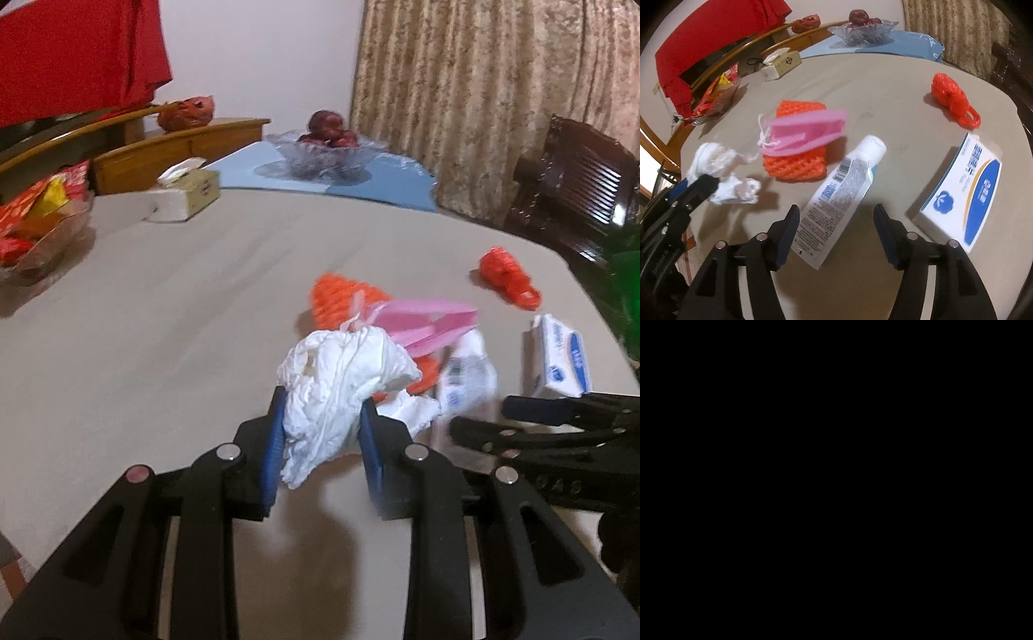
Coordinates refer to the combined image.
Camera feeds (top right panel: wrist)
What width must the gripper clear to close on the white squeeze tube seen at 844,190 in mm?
42 mm.
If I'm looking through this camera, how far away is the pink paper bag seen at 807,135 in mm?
131 mm.
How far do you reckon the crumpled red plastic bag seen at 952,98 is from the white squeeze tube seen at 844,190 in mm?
184 mm.
